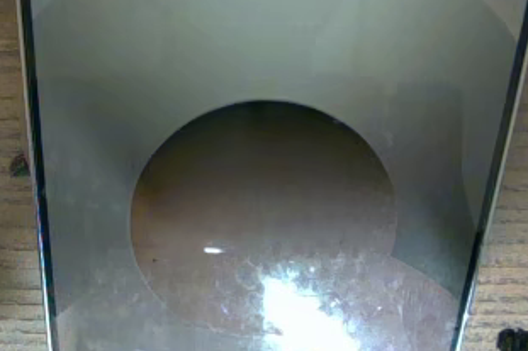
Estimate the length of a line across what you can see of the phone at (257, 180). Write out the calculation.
Physical size ≈ 8.6 cm
Edges: (33, 179), (498, 182)
Size in pixels = √((498 − 33)² + (182 − 179)²) = 465 px
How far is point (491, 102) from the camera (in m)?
0.098
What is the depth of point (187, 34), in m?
0.091
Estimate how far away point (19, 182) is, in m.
0.100
